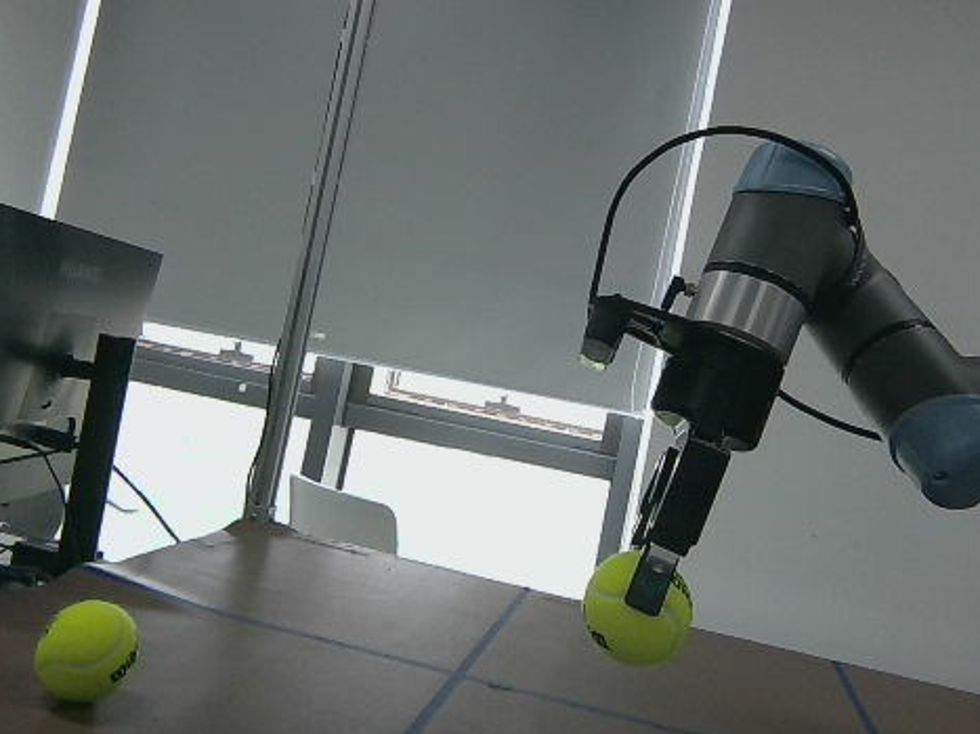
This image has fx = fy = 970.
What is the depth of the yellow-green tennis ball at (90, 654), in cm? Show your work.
Physical span ≈ 6.3 cm
Edge pixels: (54, 618), (118, 682)
Span in pixels = √((118 - 54)² + (682 - 618)²) = 91 px
Distance = focal length × physical span / span in pixels = 970 × 6.3 / 91 = 67.2 cm
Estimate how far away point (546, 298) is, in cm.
258.4
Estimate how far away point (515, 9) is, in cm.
263.0
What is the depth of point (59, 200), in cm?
270.3
